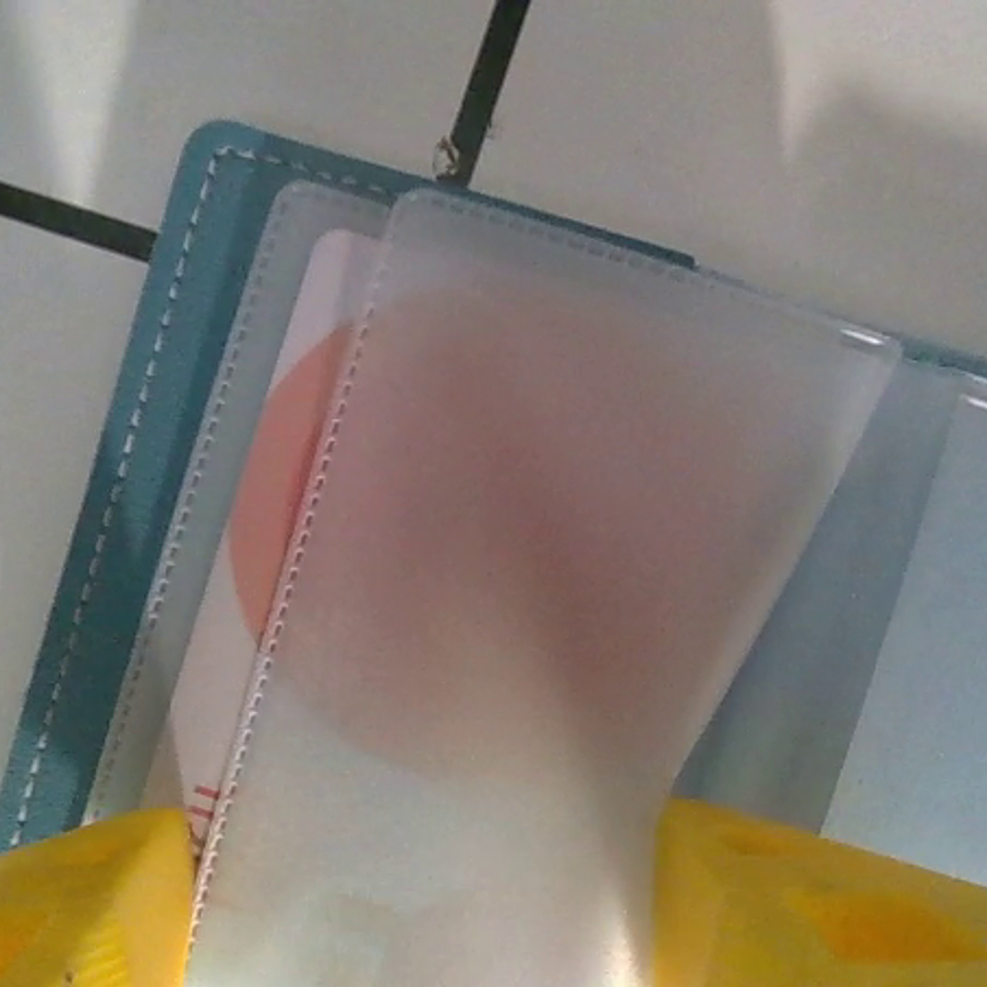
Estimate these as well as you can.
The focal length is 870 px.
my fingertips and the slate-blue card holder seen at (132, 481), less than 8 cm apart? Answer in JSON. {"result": true}
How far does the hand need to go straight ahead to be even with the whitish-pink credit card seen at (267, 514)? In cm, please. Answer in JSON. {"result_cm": 1}
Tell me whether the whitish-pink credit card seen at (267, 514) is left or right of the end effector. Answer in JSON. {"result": "left"}
